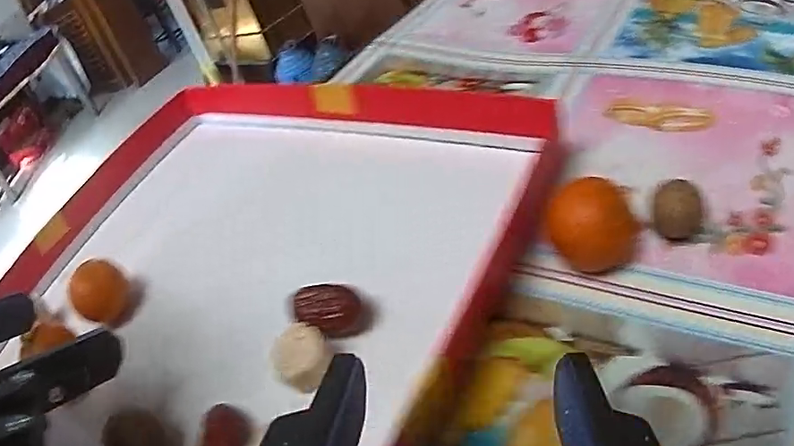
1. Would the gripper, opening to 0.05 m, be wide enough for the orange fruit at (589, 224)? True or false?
true
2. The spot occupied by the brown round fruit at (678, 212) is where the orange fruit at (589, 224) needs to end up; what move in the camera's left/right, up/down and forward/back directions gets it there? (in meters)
0.035 m to the right, 0.005 m up and 0.006 m forward
